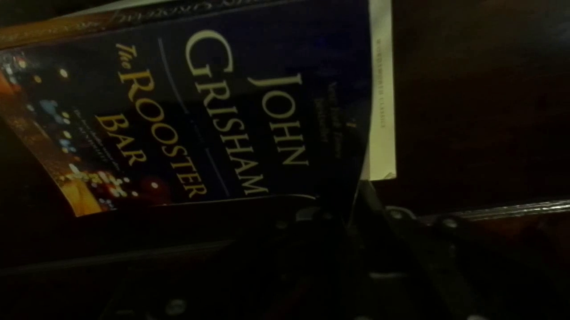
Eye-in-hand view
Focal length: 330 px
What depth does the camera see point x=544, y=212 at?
9.5 in.
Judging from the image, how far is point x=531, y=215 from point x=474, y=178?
2.3 in.
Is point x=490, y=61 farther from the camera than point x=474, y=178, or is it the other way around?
Point x=474, y=178.
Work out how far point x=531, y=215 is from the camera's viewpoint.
9.6 in.
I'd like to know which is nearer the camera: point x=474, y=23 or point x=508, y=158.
Point x=474, y=23.
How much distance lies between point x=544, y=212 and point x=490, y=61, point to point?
5.2 in.
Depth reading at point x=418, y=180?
9.3 in.
